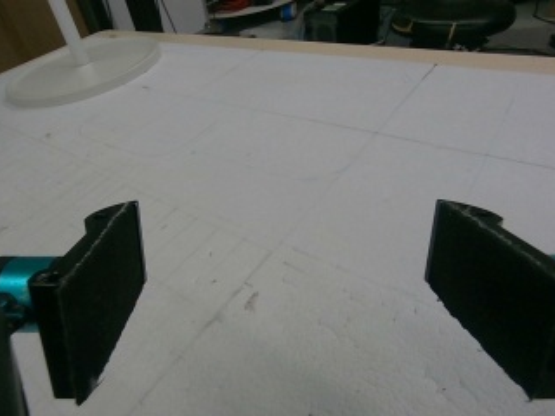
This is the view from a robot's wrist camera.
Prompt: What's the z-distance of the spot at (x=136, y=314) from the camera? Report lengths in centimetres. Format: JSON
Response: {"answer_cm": 18.4}

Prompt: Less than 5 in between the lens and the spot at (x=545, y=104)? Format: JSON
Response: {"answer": false}

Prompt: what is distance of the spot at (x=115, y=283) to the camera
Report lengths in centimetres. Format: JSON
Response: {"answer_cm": 8.2}

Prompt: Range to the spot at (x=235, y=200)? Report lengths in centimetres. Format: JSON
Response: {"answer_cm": 24.4}

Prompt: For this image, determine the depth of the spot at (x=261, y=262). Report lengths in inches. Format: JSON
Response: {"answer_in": 7.9}

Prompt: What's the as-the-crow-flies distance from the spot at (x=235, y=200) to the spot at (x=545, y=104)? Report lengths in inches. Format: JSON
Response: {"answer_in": 9.0}

